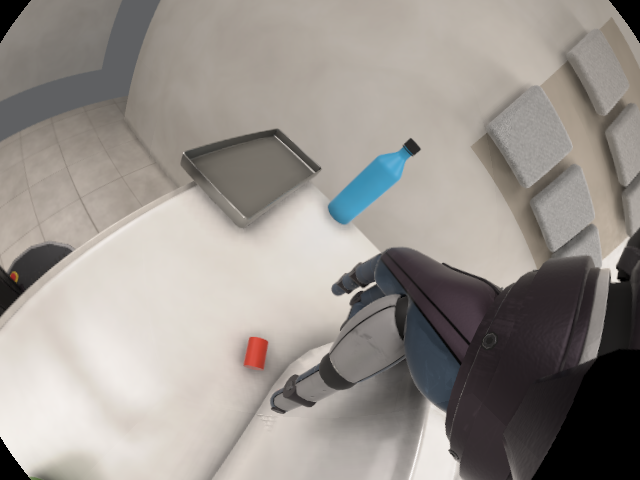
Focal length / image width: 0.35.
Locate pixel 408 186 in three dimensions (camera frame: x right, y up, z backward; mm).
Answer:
(308, 186, -734)

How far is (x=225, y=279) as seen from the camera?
0.816 feet

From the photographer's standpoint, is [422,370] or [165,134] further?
[165,134]

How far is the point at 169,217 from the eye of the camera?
23.8 centimetres

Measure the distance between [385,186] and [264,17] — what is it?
0.84 m

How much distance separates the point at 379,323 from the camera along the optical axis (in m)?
0.07

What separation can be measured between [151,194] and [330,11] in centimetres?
127.6

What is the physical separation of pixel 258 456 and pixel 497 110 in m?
0.91

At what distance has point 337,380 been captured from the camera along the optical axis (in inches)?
3.09

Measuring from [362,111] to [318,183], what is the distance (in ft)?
1.06

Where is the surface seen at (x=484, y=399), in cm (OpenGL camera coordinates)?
(2.8, -2.7, -2.5)

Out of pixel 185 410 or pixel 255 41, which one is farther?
pixel 255 41

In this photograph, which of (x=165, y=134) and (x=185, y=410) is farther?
(x=165, y=134)

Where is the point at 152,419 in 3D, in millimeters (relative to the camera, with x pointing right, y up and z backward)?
(-149, -159, -115)

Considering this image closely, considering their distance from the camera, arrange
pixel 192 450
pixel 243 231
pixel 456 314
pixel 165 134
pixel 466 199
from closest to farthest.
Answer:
1. pixel 456 314
2. pixel 192 450
3. pixel 243 231
4. pixel 466 199
5. pixel 165 134

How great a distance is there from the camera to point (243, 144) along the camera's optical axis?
407 millimetres

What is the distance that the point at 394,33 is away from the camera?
0.47m

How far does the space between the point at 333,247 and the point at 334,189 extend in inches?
19.02

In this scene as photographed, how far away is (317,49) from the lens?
58.5 cm

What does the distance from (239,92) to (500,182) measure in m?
1.05

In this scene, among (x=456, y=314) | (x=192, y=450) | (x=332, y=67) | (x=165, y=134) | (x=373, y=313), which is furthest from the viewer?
(x=165, y=134)

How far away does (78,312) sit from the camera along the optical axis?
117 millimetres

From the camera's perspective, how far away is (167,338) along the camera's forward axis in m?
0.17
